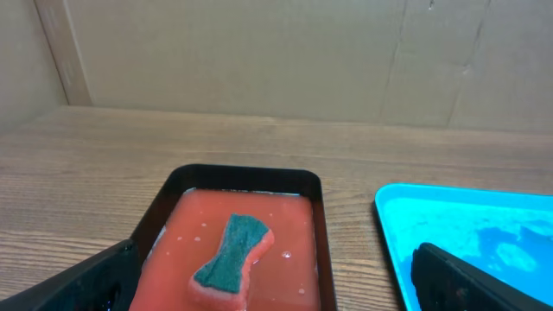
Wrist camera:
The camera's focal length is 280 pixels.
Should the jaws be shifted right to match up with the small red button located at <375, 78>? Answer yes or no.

No small red button visible

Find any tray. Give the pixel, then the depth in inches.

<393, 203>, 14.6 inches

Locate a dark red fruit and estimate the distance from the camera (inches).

Not in this picture

